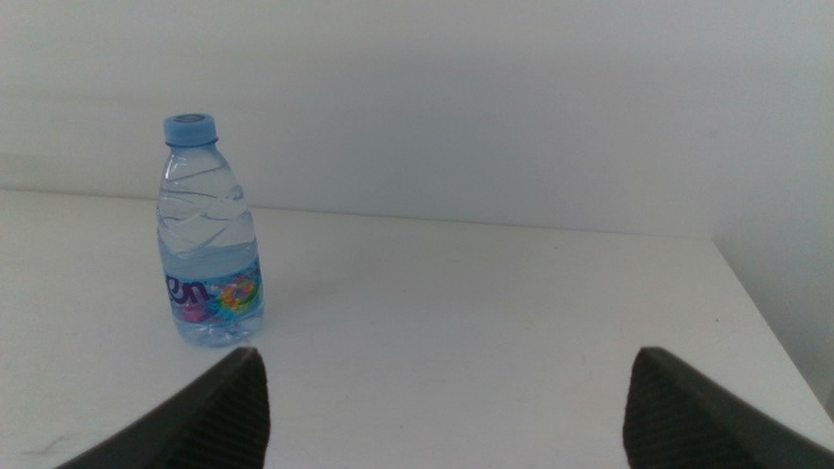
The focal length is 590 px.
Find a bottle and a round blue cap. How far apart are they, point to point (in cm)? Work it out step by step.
Bottle: pixel (203, 215), depth ≈ 39.6 cm
Round blue cap: pixel (189, 128), depth ≈ 38.1 cm
Offset in the image plane ≈ 5.6 cm
Depth offset = 39.6 − 38.1 = 1.5 cm
Distance = √(offset in the image plane² + depth offset²) = √(5.6² + 1.5²) = 5.8 cm
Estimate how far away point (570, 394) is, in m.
0.401
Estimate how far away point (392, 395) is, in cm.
39.5
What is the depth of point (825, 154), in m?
0.574
